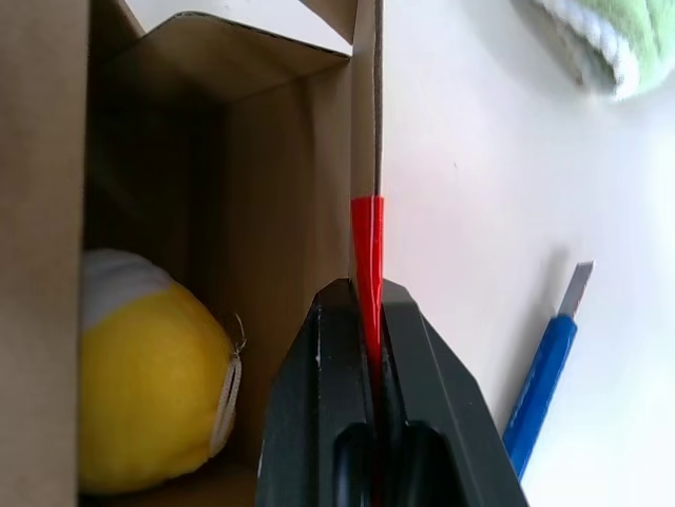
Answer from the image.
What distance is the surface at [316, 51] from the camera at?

about 10.1 centimetres

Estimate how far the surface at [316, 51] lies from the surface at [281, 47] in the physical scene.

about 0.9 centimetres

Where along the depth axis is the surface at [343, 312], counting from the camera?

about 7.1 centimetres

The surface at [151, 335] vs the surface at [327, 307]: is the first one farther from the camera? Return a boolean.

true

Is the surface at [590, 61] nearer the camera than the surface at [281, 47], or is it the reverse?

the surface at [281, 47]

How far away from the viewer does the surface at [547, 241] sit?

about 21.0 centimetres

